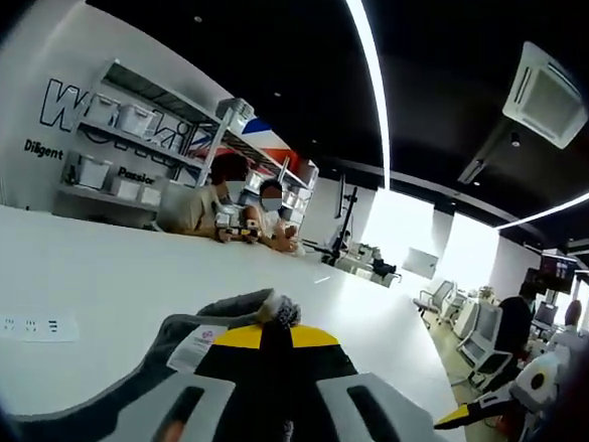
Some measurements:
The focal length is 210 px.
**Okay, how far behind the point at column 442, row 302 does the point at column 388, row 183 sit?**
1.85 m

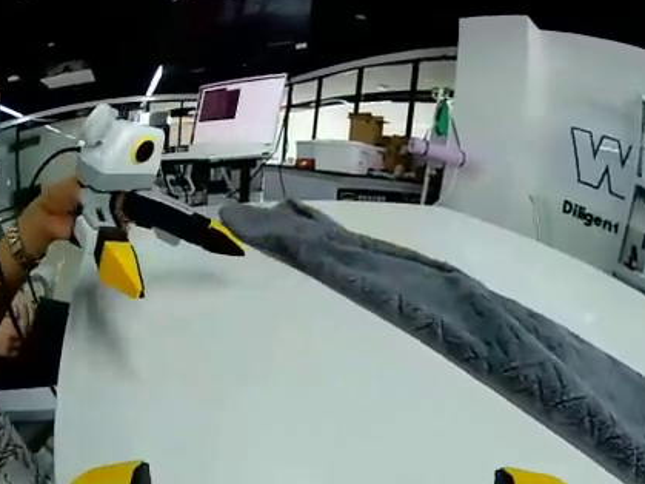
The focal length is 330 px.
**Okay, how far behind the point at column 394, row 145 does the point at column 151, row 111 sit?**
2.90 m

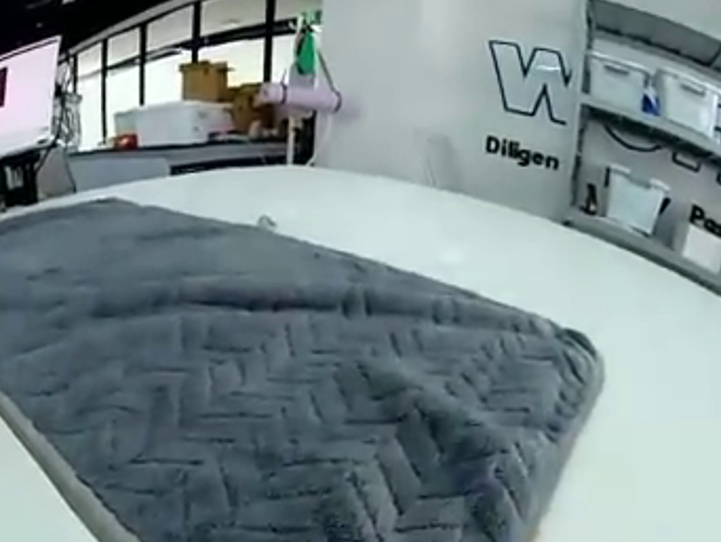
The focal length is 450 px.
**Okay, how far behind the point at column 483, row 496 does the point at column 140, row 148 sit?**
2.10 m

